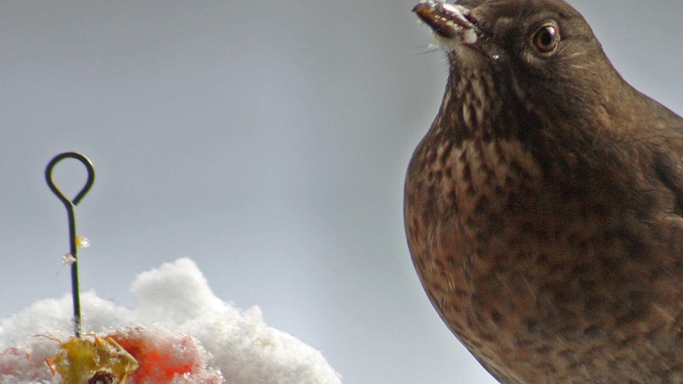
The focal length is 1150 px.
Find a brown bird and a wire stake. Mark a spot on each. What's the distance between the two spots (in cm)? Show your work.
Brown bird: at (611, 246), depth ≈ 30.1 cm
Wire stake: at (71, 222), depth ≈ 26.9 cm
Gap across the image ≈ 13.1 cm
Depth gap = 30.1 - 26.9 = 3.2 cm
Straight-line distance = √(gap across the image² + depth gap²) = √(13.1² + 3.2²) = 13.5 cm
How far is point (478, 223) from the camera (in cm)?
30.7
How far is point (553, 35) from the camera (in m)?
0.321
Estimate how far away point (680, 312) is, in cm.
31.1
